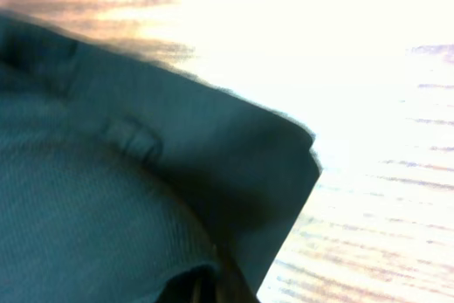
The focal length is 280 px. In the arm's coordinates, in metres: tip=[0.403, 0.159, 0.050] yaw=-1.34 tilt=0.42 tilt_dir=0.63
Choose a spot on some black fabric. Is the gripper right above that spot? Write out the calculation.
Black fabric: at (111, 170)
Where the gripper would land: (225, 217)
Error right in the image ≈ -0.058 m
Error up in the image ≈ 0.025 m
Image right, in the arm's axes = (cos(yaw), sin(yaw)) = (cos(-1.34), sin(-1.34)) = (0.229, -0.973)
Image up, in the arm's axes = (-sin(yaw), cos(yaw)) = (0.973, 0.229)
Move = error right · image right + error up · image up = -0.058 · (0.229, -0.973) + 0.025 · (0.973, 0.229) = (0.011, 0.062) m
New position = tip + move = (0.403, 0.159) + (0.011, 0.062) = (0.414, 0.221) m
Length of the move = √(0.011² + 0.062²) = 0.063 m
Lined up (within 0.02 m)? 0.063 ≥ 0.02, so no
